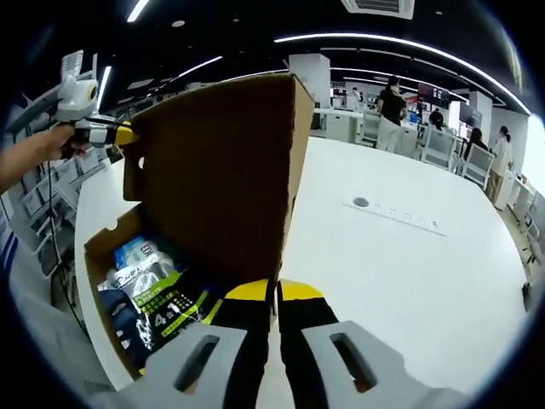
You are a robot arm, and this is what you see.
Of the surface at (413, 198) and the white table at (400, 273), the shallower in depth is the white table at (400, 273).
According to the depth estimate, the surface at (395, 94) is one hundred sixty-nine centimetres from the camera.
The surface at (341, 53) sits three hundred seventy-nine centimetres from the camera.
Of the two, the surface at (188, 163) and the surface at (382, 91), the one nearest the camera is the surface at (188, 163).
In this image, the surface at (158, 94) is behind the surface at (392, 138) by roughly two hundred sixty-three centimetres.
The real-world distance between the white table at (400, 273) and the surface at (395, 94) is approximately two hundred fifty-eight centimetres.
